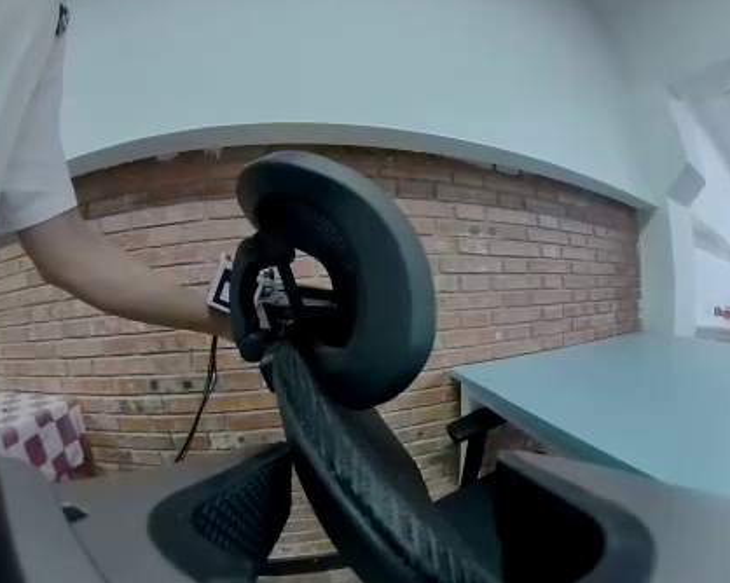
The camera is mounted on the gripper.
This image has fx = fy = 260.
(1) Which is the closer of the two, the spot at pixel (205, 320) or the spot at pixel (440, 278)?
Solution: the spot at pixel (205, 320)
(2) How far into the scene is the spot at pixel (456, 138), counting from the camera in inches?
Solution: 25.2 inches
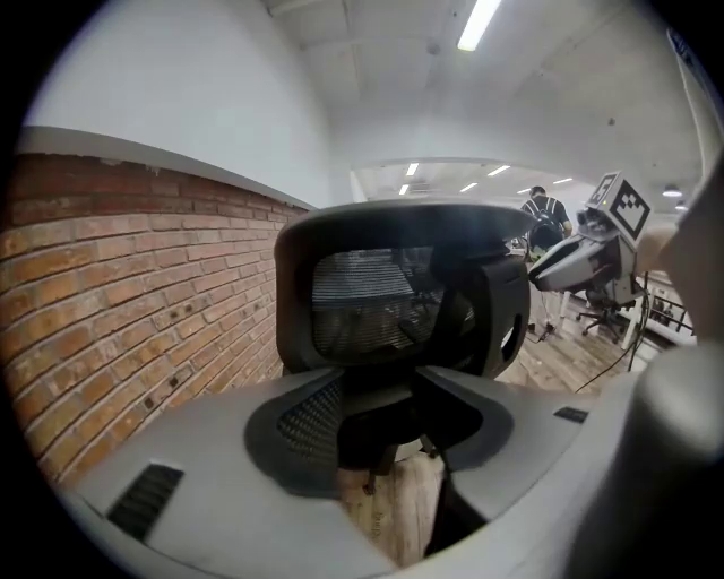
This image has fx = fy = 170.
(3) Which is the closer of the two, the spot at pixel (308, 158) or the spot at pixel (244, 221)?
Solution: the spot at pixel (244, 221)
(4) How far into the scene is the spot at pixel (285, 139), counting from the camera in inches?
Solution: 31.3 inches
